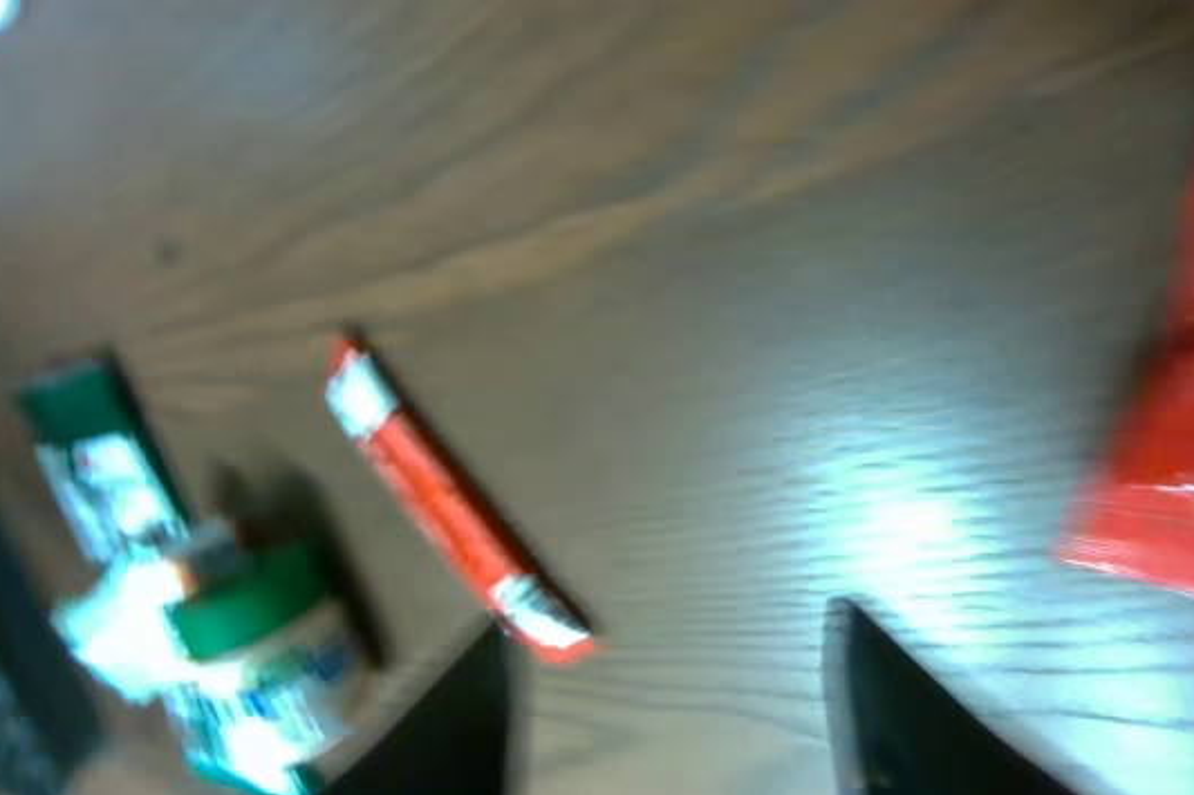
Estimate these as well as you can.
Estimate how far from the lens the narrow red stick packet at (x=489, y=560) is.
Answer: 11.1in.
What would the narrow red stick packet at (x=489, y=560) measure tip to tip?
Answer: 6.2in.
